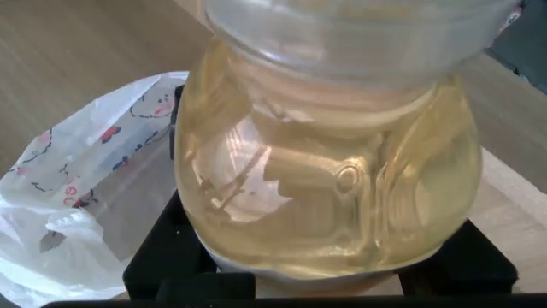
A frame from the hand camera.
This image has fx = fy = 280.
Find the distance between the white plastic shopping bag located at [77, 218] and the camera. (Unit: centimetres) Approximately 28 cm
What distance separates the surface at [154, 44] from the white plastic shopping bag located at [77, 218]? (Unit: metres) Approximately 0.36 m
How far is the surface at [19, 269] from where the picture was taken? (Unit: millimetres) Approximately 239 mm
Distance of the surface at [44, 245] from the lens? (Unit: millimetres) Approximately 248 mm
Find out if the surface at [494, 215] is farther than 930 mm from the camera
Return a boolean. False
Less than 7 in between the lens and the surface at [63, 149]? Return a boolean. False
